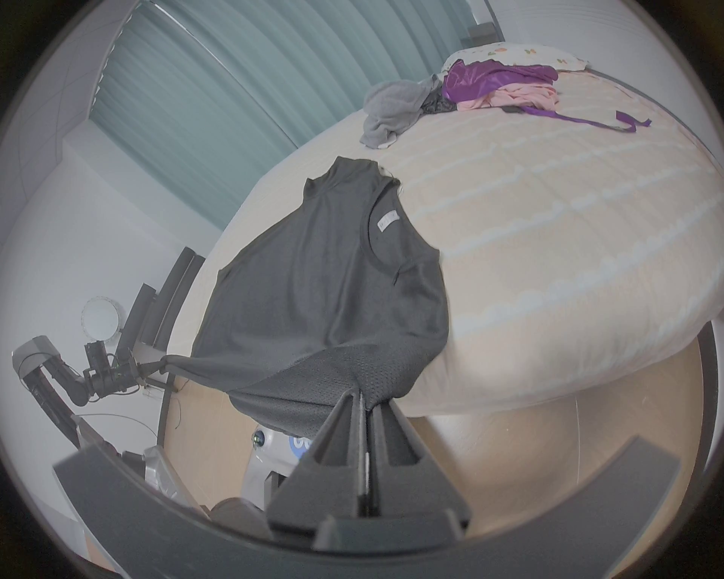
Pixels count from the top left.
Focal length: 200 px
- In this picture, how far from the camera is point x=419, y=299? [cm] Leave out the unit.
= 17.3
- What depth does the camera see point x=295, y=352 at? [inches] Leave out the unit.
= 8.7
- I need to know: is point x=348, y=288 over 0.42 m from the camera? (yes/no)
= no
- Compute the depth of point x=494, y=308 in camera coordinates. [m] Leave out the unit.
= 0.139
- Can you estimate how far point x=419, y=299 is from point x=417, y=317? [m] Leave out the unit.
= 0.018
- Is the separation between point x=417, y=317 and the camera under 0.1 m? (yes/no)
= no
